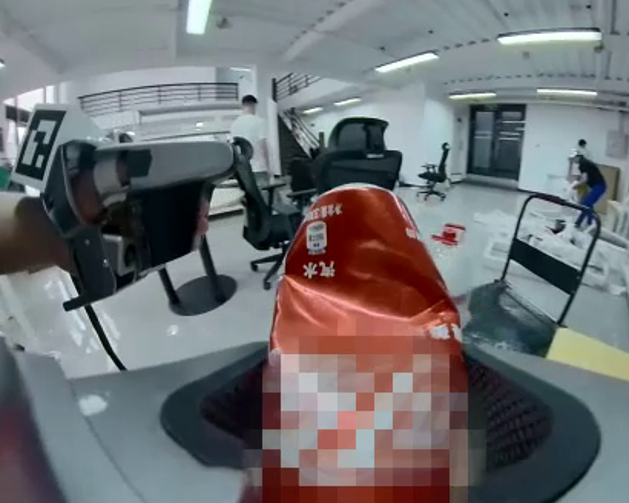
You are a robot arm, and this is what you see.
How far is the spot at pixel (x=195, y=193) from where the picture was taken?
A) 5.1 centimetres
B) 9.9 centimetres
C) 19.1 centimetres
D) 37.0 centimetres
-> C
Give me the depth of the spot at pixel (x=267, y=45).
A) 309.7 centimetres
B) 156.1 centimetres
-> A
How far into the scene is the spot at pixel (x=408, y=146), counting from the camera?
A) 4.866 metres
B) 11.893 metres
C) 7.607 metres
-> A
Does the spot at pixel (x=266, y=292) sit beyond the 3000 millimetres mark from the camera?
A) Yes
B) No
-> B
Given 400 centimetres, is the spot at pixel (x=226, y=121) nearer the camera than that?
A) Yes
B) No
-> B
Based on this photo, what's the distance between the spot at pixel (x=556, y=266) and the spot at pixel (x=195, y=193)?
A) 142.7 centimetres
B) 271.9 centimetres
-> A
